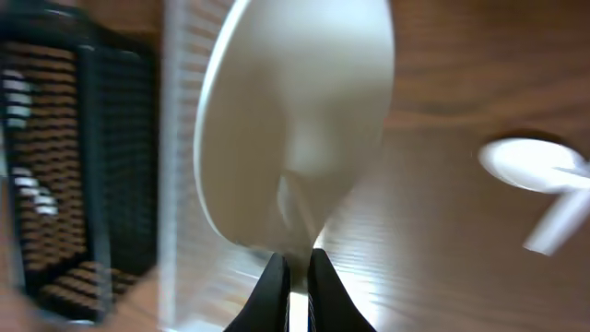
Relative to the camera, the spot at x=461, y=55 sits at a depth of 0.230 m.
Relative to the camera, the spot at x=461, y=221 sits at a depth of 0.252 m.
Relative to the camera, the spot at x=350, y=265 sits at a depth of 0.289 m.
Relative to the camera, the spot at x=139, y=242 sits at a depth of 0.323 m.
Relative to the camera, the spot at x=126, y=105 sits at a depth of 0.282 m.
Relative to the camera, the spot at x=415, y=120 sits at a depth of 0.249 m.
